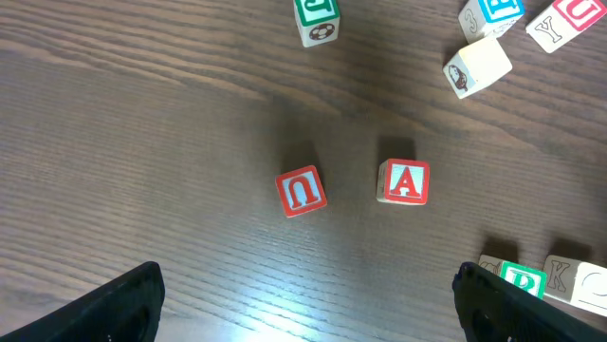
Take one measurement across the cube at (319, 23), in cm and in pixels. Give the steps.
True size ≈ 3.2 cm
Edge pixels: (297, 23), (339, 23)
Apparent size = 339 - 297 = 42 px
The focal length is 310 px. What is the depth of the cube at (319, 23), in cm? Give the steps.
Distance = focal length * true size / apparent size = 310 * 3.2 / 42 = 23.6 cm
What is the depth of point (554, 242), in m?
0.235
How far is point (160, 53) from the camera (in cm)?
26.6
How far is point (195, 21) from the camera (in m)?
0.268
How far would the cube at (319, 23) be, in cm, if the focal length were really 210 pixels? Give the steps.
Distance = focal length * true size / apparent size = 210 * 3.2 / 42 = 16.0 cm
